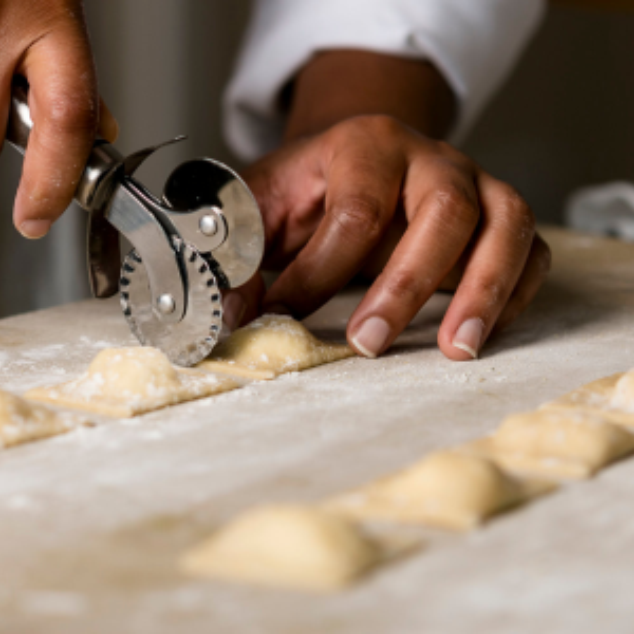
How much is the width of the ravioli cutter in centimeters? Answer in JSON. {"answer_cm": 5.9}
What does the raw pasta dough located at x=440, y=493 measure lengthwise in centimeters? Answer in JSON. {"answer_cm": 5.5}
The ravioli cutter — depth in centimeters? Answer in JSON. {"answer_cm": 49.7}
